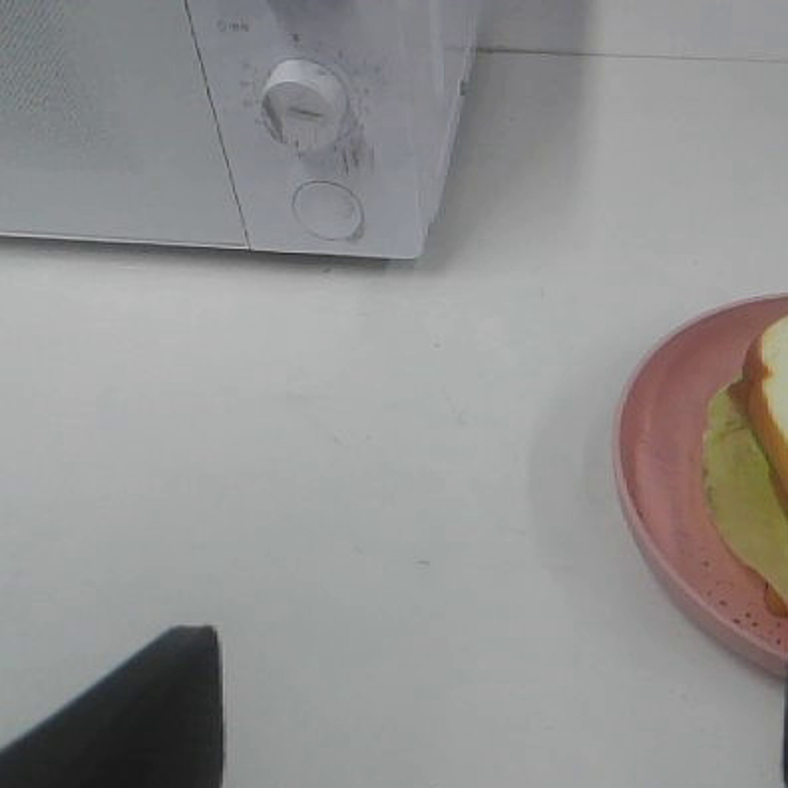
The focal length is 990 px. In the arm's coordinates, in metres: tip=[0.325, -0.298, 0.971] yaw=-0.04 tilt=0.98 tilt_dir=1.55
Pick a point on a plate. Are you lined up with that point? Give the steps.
Plate: at (657, 500)
Spot straight below the gripper: below the picture
Offset right in the picture ≈ 0.065 m
Offset up in the picture ≈ 0.184 m
Picture right, in the arm's axes = (cos(yaw), sin(yaw)) = (cos(-0.04), sin(-0.04)) = (0.999, -0.040)
Picture up, in the arm's axes = (-sin(yaw), cos(yaw)) = (0.040, 0.999)
Move = offset right * picture right + offset up * picture up = 0.065 * (0.999, -0.040) + 0.184 * (0.040, 0.999) = (0.072, 0.181) m
Target = tip + move = (0.325, -0.298) + (0.072, 0.181) = (0.397, -0.117) m
Distance to move = sqrt(0.072^2 + 0.181^2) = 0.195 m
Lined up (within 0.02 m)? 0.195 >= 0.02, so no
